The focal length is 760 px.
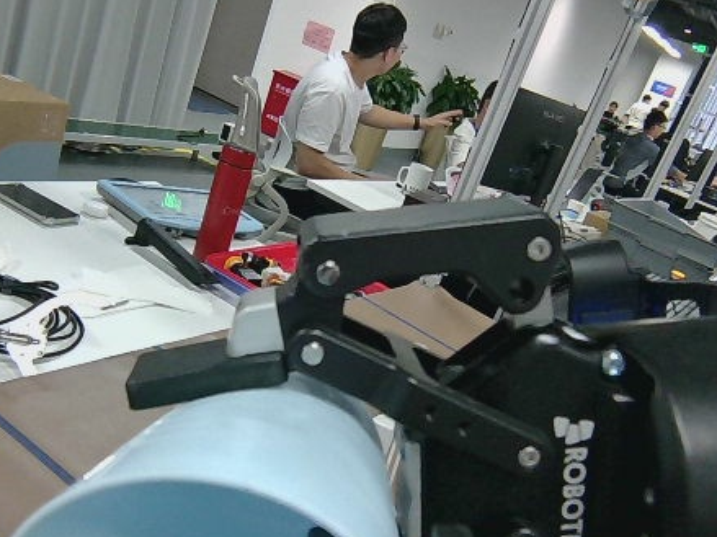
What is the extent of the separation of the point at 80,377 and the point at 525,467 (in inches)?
26.93

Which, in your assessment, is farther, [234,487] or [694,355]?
[694,355]

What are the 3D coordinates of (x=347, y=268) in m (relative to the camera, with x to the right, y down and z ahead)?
(-0.003, 0.000, 0.167)

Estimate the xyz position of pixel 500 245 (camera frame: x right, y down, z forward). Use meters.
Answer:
(0.032, -0.005, 0.172)

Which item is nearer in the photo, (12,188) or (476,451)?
(476,451)

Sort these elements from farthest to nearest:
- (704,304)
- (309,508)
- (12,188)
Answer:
(12,188), (704,304), (309,508)

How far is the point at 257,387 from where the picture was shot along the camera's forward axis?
0.568 feet

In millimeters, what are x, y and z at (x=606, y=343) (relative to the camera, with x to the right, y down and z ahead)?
(61, 19, 186)

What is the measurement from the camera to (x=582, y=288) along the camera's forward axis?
0.26 meters

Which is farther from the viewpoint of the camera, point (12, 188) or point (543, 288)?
point (12, 188)

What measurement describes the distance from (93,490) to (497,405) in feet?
0.31

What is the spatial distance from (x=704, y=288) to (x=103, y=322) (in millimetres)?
946

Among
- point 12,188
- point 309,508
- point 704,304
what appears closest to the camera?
point 309,508

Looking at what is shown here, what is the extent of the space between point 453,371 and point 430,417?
0.02m

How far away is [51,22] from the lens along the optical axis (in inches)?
150.42

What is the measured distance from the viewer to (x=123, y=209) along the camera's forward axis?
1.45 m

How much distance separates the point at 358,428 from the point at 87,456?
55.8 centimetres

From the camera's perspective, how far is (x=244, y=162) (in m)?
1.33

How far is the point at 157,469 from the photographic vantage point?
0.13 metres

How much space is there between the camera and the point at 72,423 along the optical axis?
70.0cm

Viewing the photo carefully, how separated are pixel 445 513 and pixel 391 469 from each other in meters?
0.02

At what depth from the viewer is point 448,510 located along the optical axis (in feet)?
0.60

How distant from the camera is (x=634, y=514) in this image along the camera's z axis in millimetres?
180
